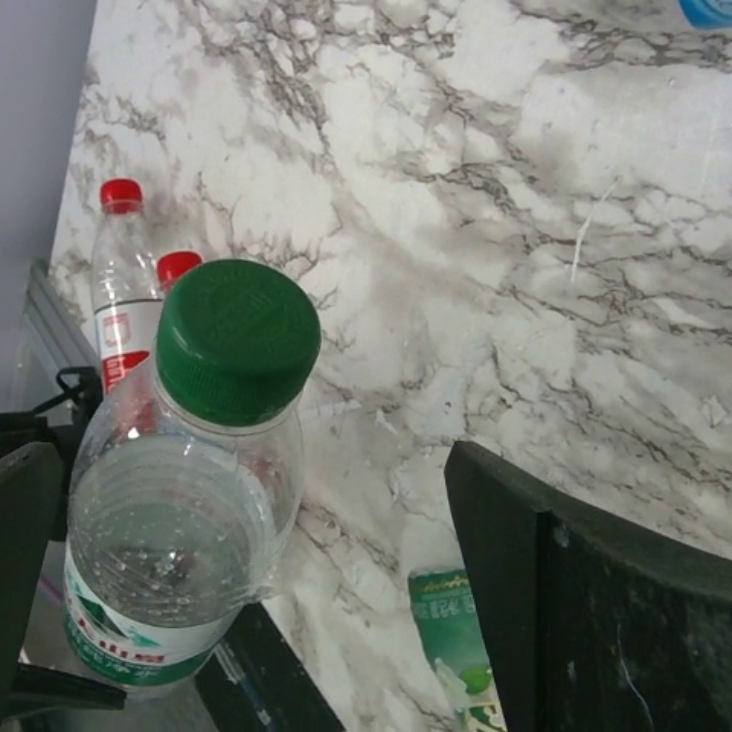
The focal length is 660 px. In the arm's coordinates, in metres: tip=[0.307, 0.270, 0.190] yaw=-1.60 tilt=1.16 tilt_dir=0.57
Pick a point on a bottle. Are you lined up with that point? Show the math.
Bottle: pixel (186, 494)
Where the gripper would land if it went straight down: (613, 411)
Offset right in the picture ≈ -0.028 m
Offset up in the picture ≈ -0.014 m
Picture right, in the arm's axes = (cos(yaw), sin(yaw)) = (cos(-1.60), sin(-1.60)) = (-0.029, -1.000)
Picture up, in the arm's axes = (-sin(yaw), cos(yaw)) = (1.000, -0.029)
Move = offset right · picture right + offset up · picture up = -0.028 · (-0.029, -1.000) + (-0.014) · (1.000, -0.029) = (-0.013, 0.028) m
Target = tip + move = (0.307, 0.270) + (-0.013, 0.028) = (0.294, 0.298) m
Distance to move = √((-0.013)² + 0.028²) = 0.031 m
Lined up (within 0.02 m)? 0.031 ≥ 0.02, so no
